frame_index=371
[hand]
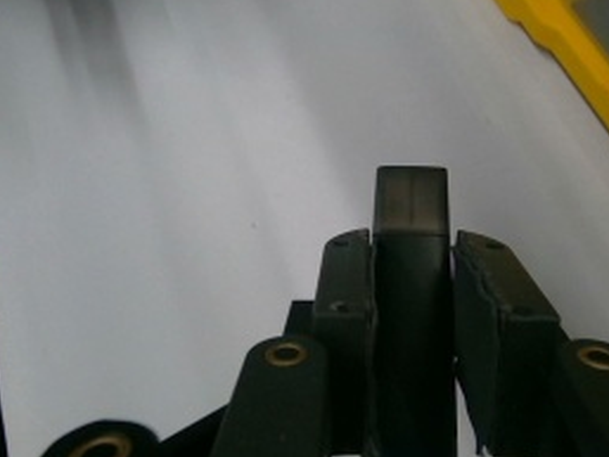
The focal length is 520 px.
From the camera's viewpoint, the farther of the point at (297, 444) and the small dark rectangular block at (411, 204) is the small dark rectangular block at (411, 204).
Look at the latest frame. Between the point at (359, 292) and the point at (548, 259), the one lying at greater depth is the point at (548, 259).
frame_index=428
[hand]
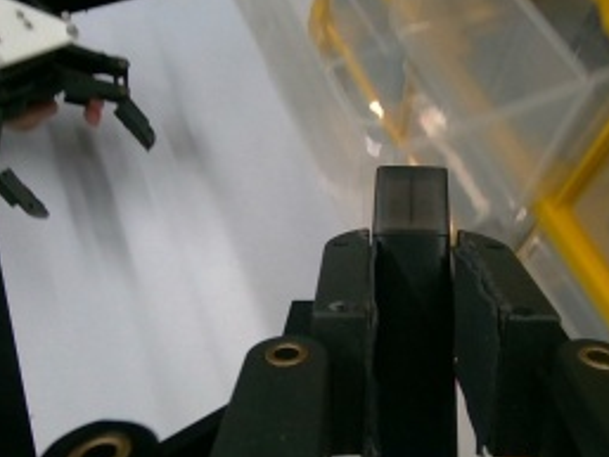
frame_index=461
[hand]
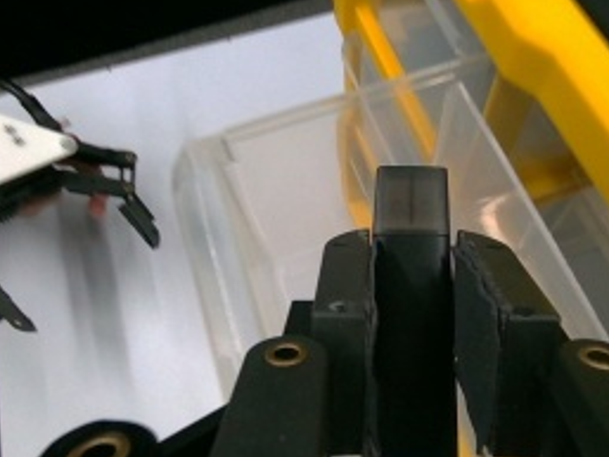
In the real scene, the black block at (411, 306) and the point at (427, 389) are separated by 0.014 m, point to point.
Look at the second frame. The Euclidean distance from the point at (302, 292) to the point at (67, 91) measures 0.236 m.
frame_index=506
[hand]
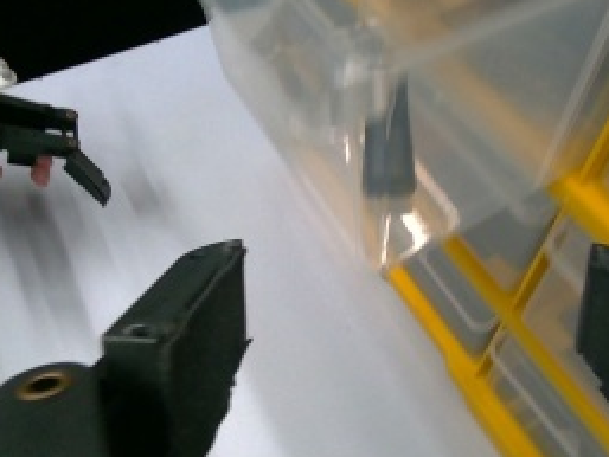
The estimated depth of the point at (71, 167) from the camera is 0.392 m.
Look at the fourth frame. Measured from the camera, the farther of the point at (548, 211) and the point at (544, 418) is the point at (544, 418).
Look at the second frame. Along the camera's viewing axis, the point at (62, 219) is 0.474 m out.
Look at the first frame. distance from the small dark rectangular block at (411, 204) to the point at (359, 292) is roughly 0.024 m
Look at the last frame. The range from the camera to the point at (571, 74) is 0.131 m.
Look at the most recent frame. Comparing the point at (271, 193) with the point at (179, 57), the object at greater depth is the point at (179, 57).
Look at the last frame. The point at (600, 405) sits 0.209 m from the camera.
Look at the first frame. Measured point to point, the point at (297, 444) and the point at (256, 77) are 0.260 m apart.
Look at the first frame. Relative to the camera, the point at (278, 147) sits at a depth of 0.268 m.
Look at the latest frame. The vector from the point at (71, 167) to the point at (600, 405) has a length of 0.367 m.
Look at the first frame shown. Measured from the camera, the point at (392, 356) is 0.086 m away.
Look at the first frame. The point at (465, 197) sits 0.238 m from the camera.
